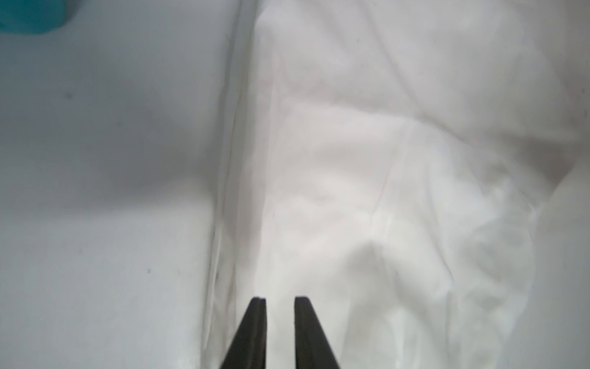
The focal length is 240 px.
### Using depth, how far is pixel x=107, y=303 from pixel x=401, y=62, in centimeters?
25.0 cm

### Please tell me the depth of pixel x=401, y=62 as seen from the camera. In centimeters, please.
18.8 cm

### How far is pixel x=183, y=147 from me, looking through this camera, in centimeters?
14.7 cm

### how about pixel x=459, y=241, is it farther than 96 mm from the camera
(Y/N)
Y

